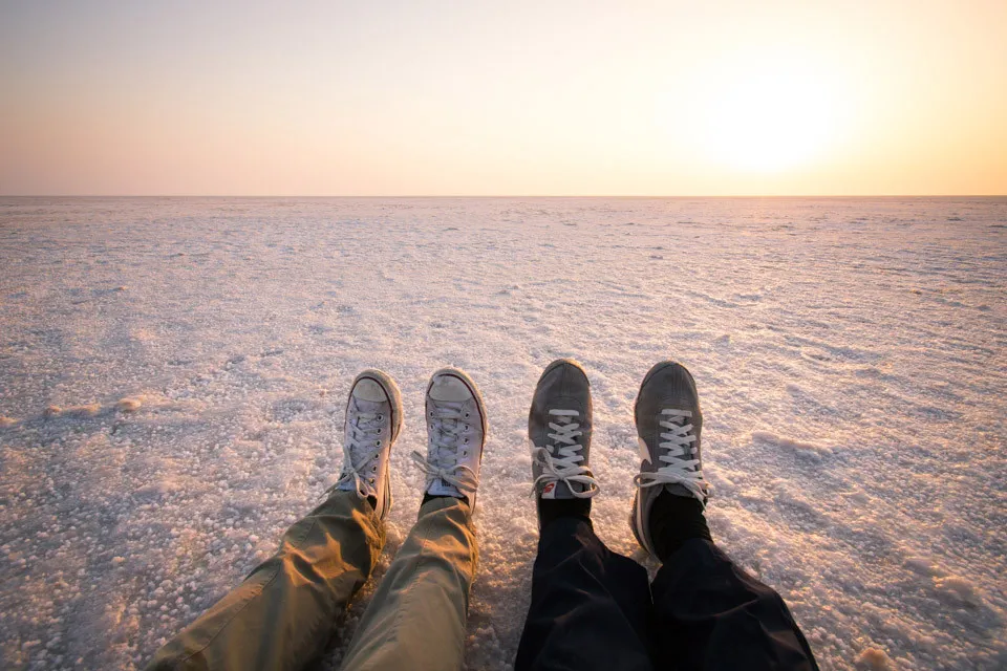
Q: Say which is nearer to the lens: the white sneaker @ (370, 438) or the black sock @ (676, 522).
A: The black sock
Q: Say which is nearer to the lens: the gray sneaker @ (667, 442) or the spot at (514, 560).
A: The spot at (514, 560)
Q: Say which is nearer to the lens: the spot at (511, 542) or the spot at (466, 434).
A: The spot at (511, 542)
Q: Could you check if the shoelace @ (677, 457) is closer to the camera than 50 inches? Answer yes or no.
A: Yes
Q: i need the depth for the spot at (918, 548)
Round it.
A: About 24 inches
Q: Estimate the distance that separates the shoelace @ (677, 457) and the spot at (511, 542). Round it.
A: About 10 inches
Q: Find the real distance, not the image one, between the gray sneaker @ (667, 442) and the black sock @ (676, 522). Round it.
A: About 5 inches
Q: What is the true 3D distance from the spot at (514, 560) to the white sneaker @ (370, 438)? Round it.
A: About 10 inches
